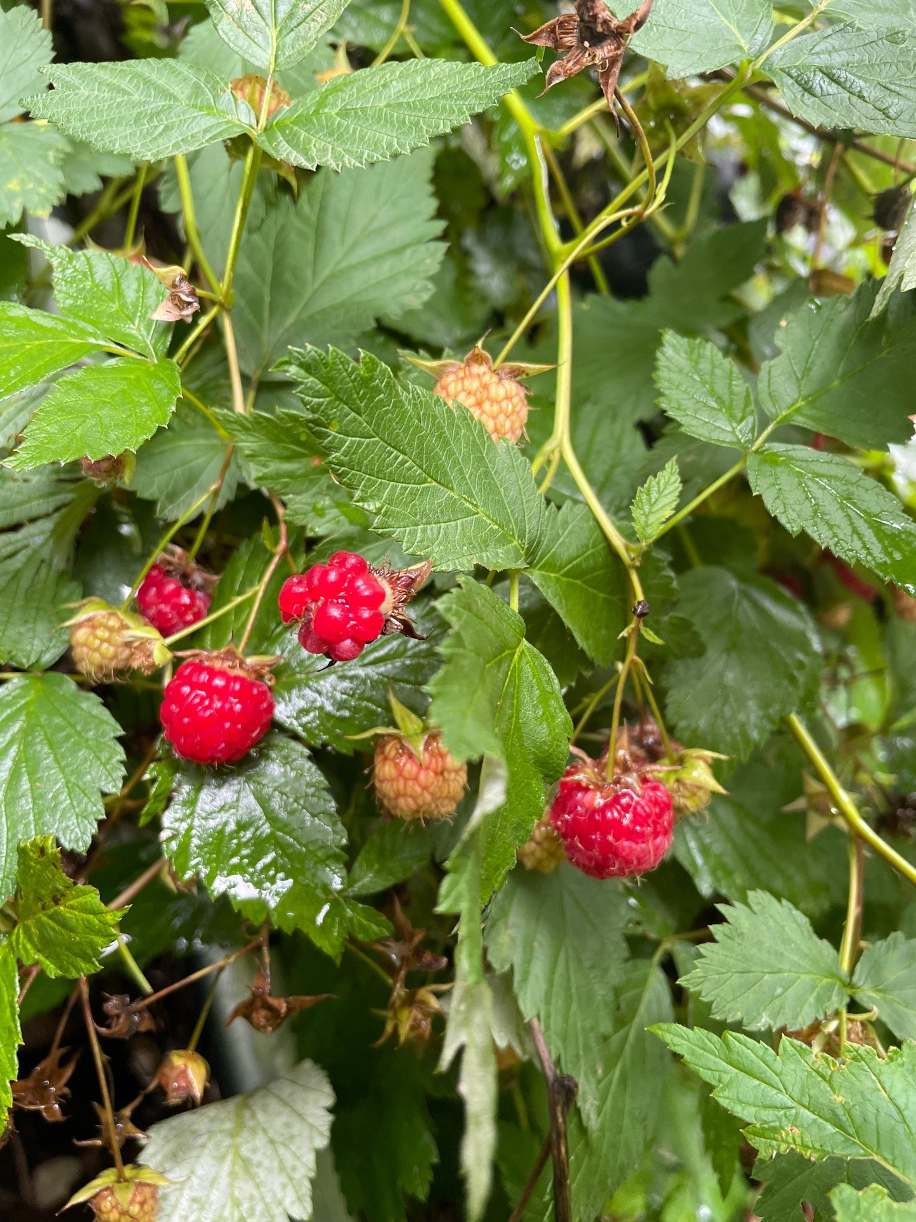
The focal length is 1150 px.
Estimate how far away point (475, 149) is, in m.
0.295
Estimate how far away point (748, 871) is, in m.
0.241
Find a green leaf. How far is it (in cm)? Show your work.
Position in the image: (501, 714)
Opposite edges: (475, 582), (501, 883)
Size in pixels = √((501 − 475)² + (883 − 582)²) = 302 px
True size ≈ 4.3 cm
Distance = focal length × true size ÷ size in pixels = 1150 × 4.3 ÷ 302 = 16.4 cm
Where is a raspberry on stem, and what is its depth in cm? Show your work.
Position in the image: (217, 706)
Opposite edges: (176, 753), (260, 659)
Size in pixels = √((260 − 176)² + (753 − 659)²) = 126 px
True size ≈ 2.1 cm
Distance = focal length × true size ÷ size in pixels = 1150 × 2.1 ÷ 126 = 19.2 cm
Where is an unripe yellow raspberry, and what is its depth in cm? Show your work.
Position in the image: (416, 777)
Opposite edges: (375, 755), (461, 798)
Size in pixels = √((461 − 375)² + (798 − 755)²) = 96 px
True size ≈ 1.6 cm
Distance = focal length × true size ÷ size in pixels = 1150 × 1.6 ÷ 96 = 19.2 cm
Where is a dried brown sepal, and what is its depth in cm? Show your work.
Position in the image: (270, 1006)
Opposite edges: (230, 1014), (333, 995)
Size in pixels = √((333 − 230)² + (1014 − 995)²) = 105 px
True size ≈ 2.0 cm
Distance = focal length × true size ÷ size in pixels = 1150 × 2.0 ÷ 105 = 21.9 cm
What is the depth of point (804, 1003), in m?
0.198
